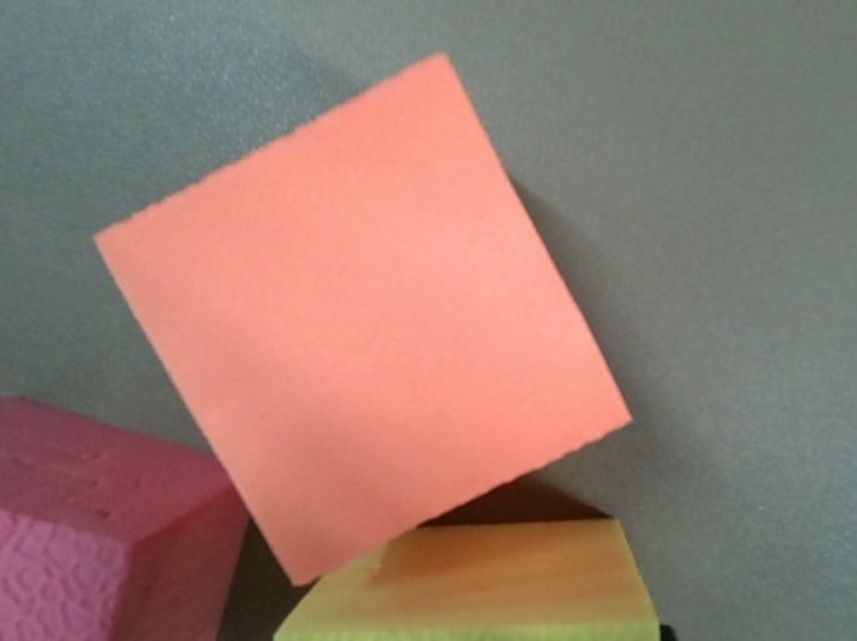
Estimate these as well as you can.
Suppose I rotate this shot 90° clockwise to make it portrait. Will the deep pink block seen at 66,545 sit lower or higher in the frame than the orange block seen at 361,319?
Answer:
higher
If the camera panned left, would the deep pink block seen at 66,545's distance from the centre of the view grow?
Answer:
no
